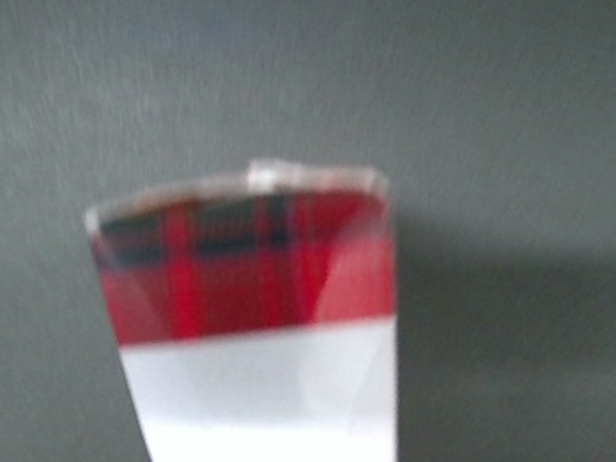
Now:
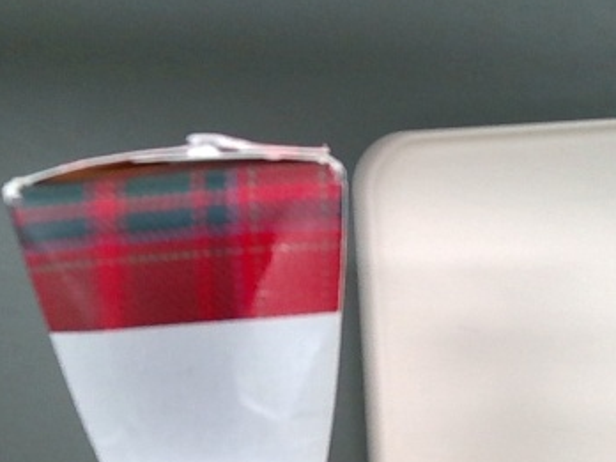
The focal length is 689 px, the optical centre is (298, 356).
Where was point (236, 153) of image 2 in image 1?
moved
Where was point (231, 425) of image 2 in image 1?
moved
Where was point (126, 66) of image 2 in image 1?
out of view
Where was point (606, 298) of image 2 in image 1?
out of view
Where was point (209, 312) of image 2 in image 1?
moved
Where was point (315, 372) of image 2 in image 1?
moved
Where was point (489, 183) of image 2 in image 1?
out of view
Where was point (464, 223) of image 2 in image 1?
out of view
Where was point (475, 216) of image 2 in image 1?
out of view
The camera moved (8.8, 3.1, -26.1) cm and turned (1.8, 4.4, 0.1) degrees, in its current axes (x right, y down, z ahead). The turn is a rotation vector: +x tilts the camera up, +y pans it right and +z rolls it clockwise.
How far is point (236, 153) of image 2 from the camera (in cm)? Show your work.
In image 1: it moved, so can't triangulate
Estimated depth ≈ 8.7 cm
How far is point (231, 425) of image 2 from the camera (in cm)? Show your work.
In image 1: it moved, so can't triangulate
Estimated depth ≈ 9.5 cm
